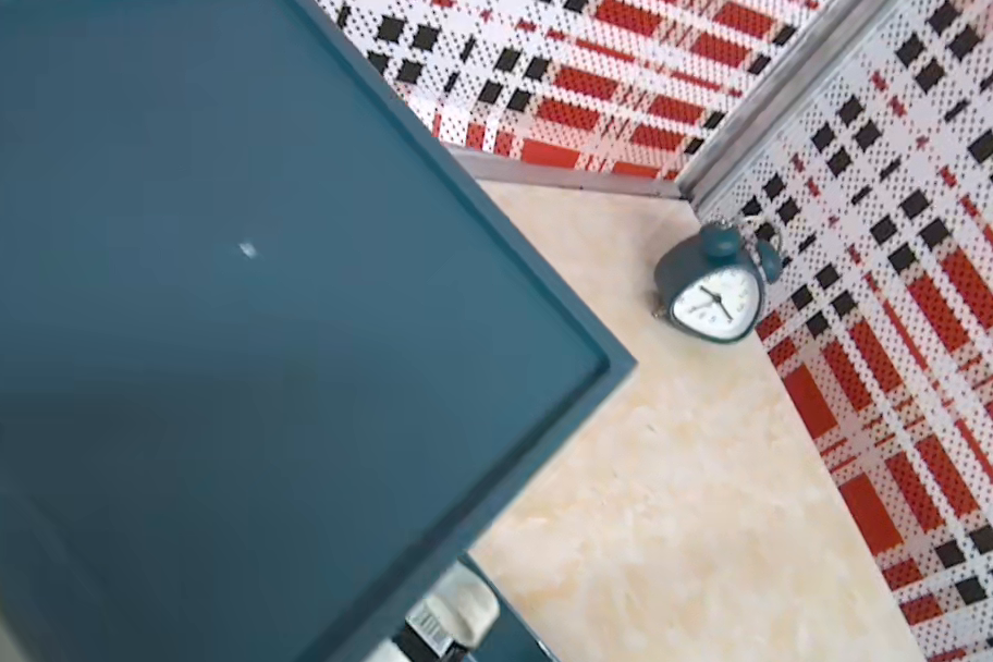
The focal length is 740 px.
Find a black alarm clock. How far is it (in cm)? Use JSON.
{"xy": [713, 276], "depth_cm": 62.4}
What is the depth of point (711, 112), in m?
0.771
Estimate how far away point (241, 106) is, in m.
0.239
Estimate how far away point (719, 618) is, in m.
0.519
